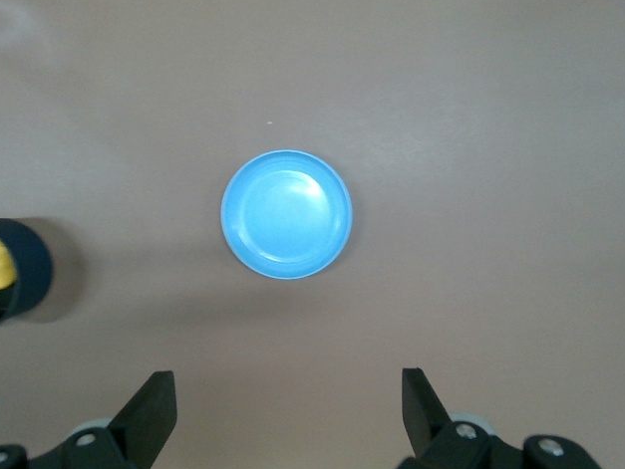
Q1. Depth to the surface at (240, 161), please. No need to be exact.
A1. The surface at (240, 161) sits about 601 millimeters away.

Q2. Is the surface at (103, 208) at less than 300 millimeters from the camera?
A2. No.

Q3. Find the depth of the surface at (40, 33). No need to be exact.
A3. It's roughly 586 millimeters from the lens.

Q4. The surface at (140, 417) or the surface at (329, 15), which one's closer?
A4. The surface at (140, 417) is nearer the lens.

